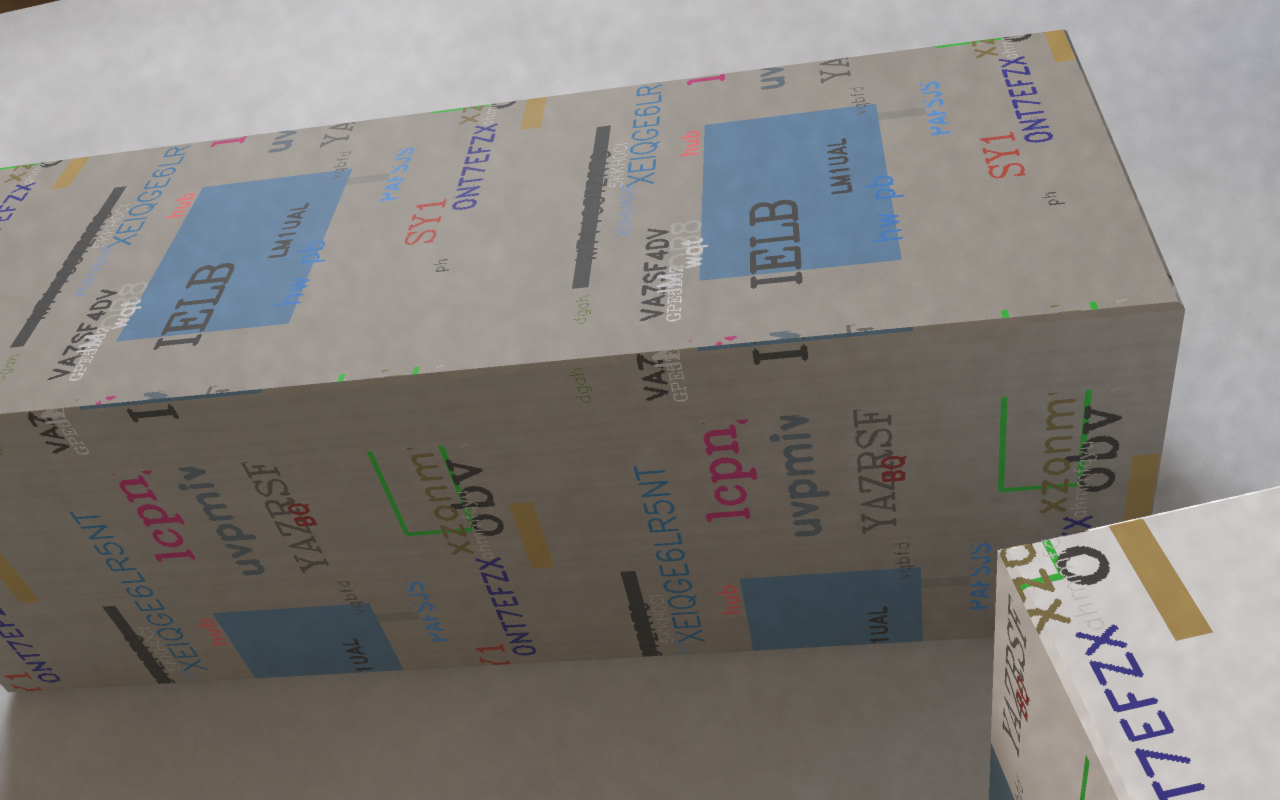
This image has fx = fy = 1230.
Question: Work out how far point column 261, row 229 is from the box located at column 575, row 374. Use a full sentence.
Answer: The straight-line distance between point column 261, row 229 and the box located at column 575, row 374 is 7.4 cm.

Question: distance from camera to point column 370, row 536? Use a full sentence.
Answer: The estimated depth of point column 370, row 536 from the camera is 20.3 cm.

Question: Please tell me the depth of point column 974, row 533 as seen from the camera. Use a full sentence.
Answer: Seen from the camera, point column 974, row 533 lies at a depth of 19.4 cm.

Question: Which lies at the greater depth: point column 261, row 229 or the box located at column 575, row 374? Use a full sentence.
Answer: Comparing the box located at column 575, row 374 and point column 261, row 229, the more distant object is point column 261, row 229.

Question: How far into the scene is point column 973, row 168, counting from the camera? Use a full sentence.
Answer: Point column 973, row 168 appears at a camera distance of 19.2 cm.

